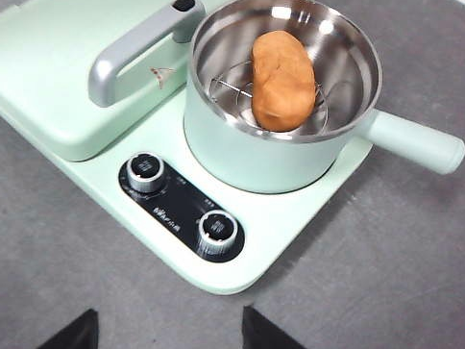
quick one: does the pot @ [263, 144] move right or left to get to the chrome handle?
left

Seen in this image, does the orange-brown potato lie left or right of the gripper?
right

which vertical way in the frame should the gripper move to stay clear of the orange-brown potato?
down

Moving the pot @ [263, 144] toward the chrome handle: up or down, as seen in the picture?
up

